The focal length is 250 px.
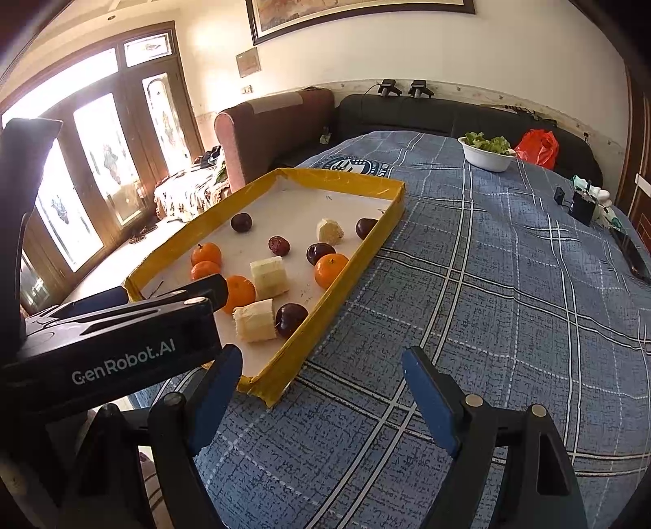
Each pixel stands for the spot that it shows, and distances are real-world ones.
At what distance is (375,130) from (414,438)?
1.683 meters

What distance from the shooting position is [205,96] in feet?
7.241

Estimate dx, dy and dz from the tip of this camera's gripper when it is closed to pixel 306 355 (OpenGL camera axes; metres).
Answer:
(-0.012, -0.018, -0.049)

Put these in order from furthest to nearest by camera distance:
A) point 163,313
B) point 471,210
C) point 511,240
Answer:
point 471,210, point 511,240, point 163,313

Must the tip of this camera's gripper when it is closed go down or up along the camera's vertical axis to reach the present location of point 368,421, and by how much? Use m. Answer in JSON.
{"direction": "down", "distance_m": 0.056}

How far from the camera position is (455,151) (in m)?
0.534

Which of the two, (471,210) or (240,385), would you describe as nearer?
(240,385)

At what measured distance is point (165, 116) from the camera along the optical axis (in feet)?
7.005

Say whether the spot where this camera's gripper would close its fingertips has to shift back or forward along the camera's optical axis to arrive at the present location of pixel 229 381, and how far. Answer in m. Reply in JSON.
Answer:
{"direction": "back", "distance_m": 0.040}

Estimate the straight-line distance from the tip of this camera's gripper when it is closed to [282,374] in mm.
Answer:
46

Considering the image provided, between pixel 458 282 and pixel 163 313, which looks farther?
pixel 458 282

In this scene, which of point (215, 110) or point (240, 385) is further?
point (215, 110)

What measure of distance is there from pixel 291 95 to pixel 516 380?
70.80 inches

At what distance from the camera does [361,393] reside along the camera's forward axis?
16.3 cm

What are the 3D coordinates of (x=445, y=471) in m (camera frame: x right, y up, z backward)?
(0.077, -0.120, -0.108)

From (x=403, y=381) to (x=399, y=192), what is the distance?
8.89 inches

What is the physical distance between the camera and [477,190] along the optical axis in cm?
35.7

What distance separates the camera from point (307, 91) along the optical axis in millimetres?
1407

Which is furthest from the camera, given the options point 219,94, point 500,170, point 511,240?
point 219,94

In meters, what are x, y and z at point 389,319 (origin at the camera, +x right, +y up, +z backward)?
(0.058, -0.033, -0.207)

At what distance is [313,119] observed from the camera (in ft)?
4.923

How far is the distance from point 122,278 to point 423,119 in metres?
2.636

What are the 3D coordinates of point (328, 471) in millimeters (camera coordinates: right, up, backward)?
(4, -118, -122)

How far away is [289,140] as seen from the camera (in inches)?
56.24

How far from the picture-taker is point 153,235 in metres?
2.139

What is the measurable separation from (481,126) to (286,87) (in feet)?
5.496

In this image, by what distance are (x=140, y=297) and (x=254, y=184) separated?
0.815 ft
